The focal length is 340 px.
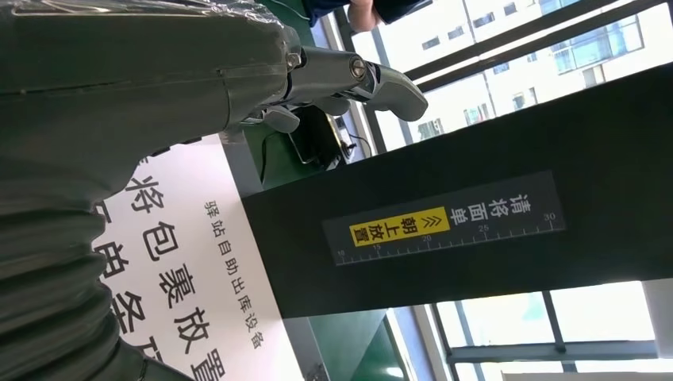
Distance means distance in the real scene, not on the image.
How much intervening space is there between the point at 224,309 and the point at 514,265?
0.885 feet

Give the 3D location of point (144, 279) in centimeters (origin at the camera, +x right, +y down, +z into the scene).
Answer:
(-15.5, 6.8, 27.1)

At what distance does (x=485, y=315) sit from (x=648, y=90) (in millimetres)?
3696

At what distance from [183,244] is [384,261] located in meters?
0.189

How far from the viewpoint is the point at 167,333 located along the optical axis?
276mm

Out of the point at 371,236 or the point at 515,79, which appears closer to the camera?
the point at 371,236

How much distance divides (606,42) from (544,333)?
2560 millimetres

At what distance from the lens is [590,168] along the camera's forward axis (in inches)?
9.96

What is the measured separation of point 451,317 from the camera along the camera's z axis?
3.709 meters

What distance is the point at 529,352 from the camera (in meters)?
3.180

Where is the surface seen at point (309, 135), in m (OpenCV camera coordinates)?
(-0.053, -0.105, 0.613)

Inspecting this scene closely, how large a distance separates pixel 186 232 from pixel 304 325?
20.6 cm

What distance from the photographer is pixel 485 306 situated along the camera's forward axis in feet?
11.276

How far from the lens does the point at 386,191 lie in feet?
1.058

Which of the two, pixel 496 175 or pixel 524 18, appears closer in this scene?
pixel 496 175

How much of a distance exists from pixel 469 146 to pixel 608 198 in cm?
10.7

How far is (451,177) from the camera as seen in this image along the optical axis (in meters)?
0.295

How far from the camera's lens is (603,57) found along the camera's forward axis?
8.978 ft

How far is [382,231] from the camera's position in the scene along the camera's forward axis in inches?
13.01

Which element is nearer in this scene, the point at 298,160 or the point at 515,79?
the point at 298,160

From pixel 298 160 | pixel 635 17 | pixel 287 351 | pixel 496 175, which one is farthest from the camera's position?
pixel 635 17

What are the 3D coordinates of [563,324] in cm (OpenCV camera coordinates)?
(198.3, 115.3, 299.1)

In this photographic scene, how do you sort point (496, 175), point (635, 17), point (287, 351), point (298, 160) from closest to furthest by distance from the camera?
point (496, 175)
point (287, 351)
point (298, 160)
point (635, 17)
